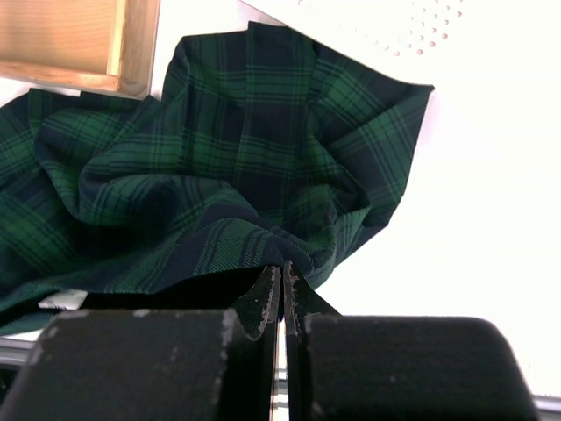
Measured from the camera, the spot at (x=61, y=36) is 16.4 inches away.
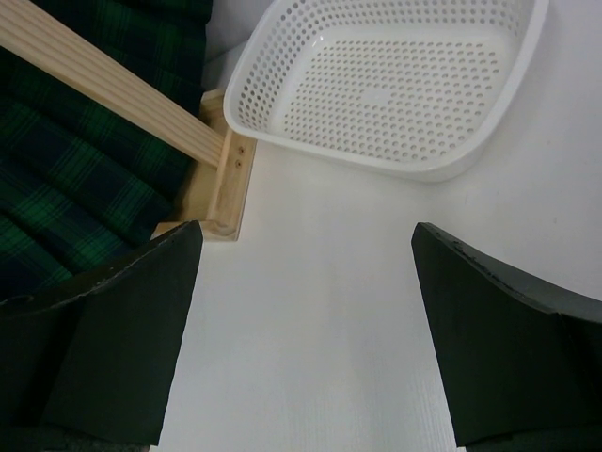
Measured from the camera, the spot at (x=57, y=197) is 17.5 inches away.
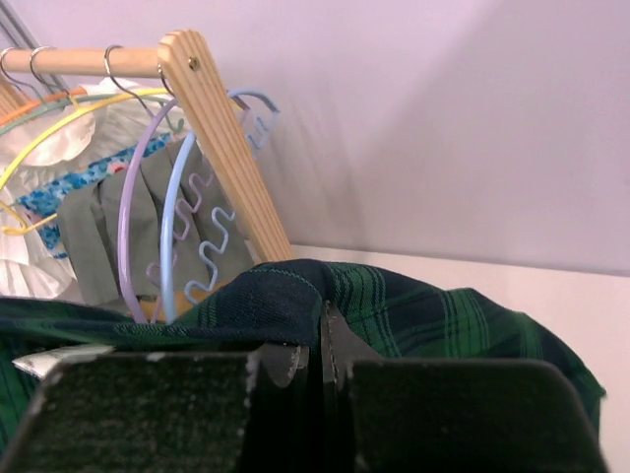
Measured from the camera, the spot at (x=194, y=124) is 14.7 inches away.
